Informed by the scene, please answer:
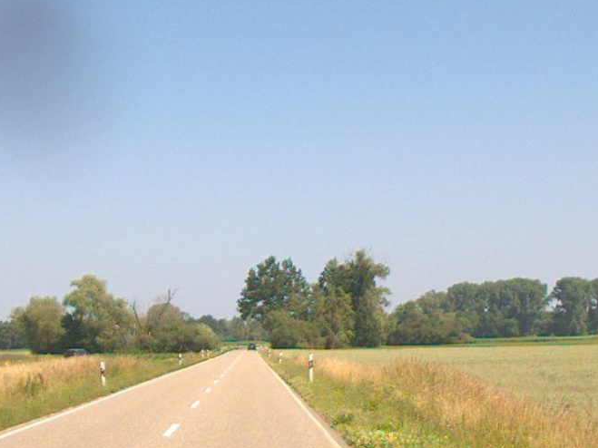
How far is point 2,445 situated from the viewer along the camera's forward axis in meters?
22.9

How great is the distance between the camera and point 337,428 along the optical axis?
27290 mm

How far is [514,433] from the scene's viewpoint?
2085cm

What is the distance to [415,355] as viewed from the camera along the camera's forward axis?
35372 mm

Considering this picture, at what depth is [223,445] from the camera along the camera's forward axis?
2282 centimetres

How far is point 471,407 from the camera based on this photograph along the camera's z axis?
25.1 m

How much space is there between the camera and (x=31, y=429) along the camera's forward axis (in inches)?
1064

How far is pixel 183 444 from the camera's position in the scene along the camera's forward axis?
74.9ft

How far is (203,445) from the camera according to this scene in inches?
898
